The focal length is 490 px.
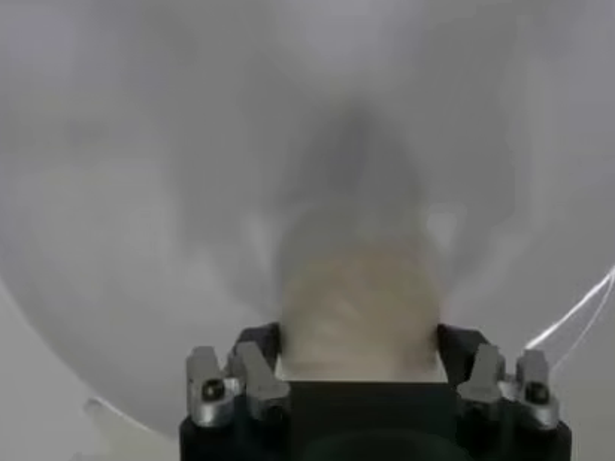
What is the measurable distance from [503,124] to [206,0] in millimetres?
156

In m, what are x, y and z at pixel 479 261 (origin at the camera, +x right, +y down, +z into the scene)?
(0.090, 0.016, 0.250)

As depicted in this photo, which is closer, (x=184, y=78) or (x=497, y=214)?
(x=184, y=78)

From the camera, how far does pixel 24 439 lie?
0.23m

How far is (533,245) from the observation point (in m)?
0.25

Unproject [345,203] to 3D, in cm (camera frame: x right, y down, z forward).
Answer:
(1.9, -1.3, 23.9)

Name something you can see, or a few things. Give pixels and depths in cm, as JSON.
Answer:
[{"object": "plate", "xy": [151, 167], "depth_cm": 22.8}, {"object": "baozi", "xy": [357, 302], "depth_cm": 22.6}]

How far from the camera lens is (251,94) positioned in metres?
0.23

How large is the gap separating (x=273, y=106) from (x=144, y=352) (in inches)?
5.17

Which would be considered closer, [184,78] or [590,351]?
[184,78]

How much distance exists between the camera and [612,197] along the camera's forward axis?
0.25 metres

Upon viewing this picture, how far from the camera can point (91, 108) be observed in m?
0.22

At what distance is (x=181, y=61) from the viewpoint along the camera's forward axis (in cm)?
22.4

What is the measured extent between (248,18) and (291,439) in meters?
0.18

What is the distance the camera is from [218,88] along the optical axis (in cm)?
22.7

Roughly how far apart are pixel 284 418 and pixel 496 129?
0.18 metres

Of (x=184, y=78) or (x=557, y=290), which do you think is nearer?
(x=184, y=78)

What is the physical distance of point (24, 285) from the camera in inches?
8.94
